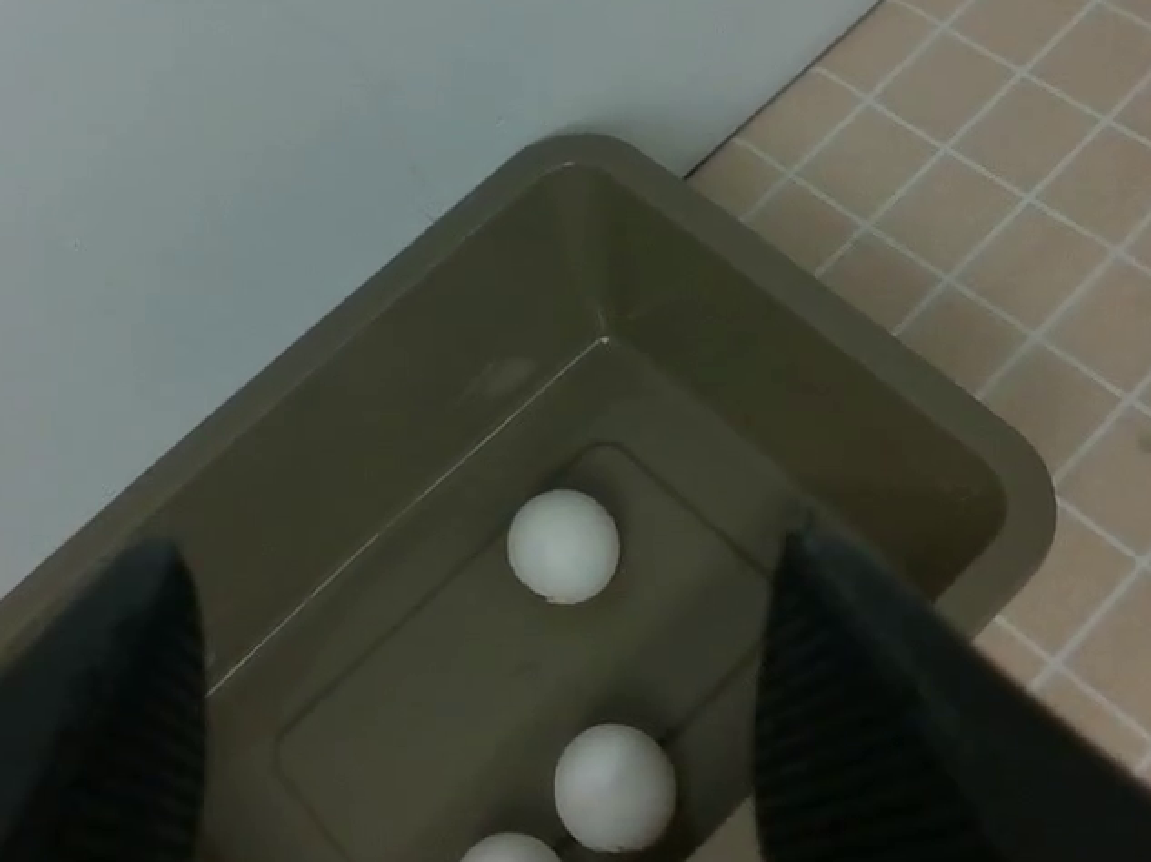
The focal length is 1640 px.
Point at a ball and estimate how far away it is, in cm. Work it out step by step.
Position in the image: (560, 528)
Edges: (516, 513), (612, 577)
Size in the image = √((612 - 516)² + (577 - 513)²) = 115 px
Physical size ≈ 3.9 cm
Depth = focal length · physical size / size in the image = 1640 · 3.9 / 115 = 55.6 cm
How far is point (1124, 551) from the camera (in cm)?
57.1
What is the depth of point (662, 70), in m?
0.643
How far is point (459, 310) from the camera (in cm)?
58.5
